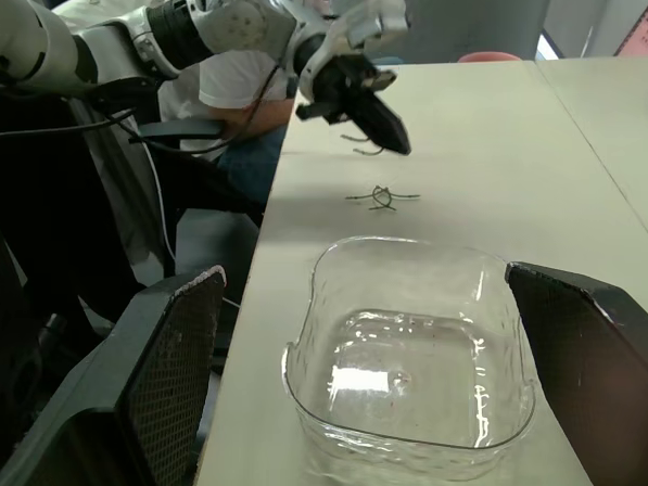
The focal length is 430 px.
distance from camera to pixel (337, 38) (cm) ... 36
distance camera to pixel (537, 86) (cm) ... 64
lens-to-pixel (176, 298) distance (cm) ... 7
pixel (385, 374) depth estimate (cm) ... 33
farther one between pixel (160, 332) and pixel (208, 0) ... pixel (208, 0)
